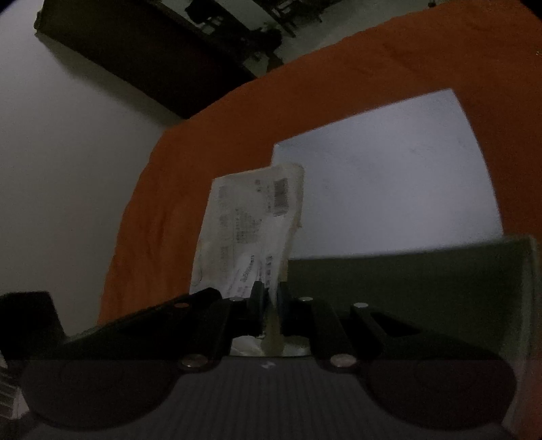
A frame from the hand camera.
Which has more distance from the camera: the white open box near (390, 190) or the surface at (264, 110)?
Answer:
That's the surface at (264, 110).
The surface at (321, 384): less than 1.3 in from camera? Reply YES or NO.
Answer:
NO
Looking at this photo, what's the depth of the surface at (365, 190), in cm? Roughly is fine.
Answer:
Maybe 27 cm.
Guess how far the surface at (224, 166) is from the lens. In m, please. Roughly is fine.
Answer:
Somewhere near 0.58 m.
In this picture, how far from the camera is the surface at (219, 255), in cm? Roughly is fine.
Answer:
16 cm or so.
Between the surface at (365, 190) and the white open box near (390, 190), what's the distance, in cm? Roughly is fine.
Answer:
~3 cm
